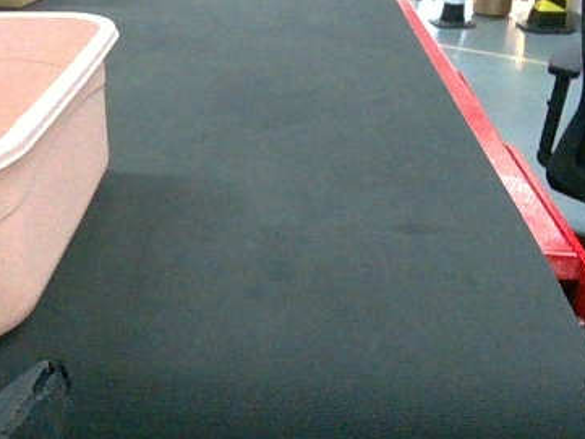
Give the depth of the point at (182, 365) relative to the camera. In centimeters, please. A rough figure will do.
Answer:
44
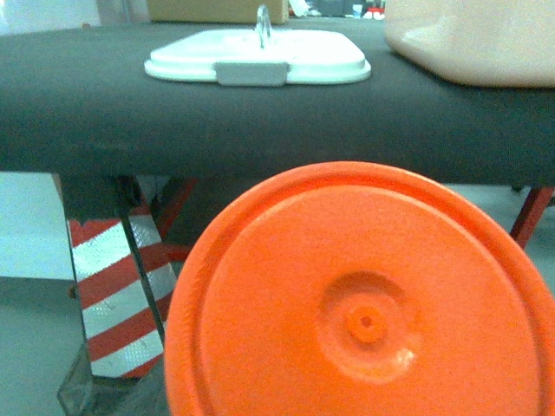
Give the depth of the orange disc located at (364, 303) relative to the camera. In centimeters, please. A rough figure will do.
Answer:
7
